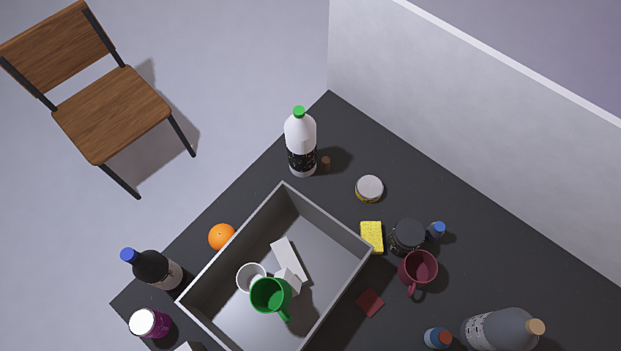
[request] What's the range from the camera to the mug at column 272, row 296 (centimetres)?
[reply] That's 96.4 cm.
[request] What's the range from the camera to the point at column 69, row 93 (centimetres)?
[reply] That's 245.9 cm.
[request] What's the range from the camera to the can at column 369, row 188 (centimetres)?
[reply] That's 117.5 cm.
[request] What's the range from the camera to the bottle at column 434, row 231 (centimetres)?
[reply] That's 106.8 cm.
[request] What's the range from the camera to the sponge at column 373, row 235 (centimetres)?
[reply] That's 111.4 cm.
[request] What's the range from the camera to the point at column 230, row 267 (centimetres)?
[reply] That's 108.6 cm.
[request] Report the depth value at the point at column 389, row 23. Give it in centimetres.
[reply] 95.3 cm from the camera.
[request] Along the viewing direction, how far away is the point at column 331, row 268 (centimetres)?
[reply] It's roughly 110.7 cm from the lens.
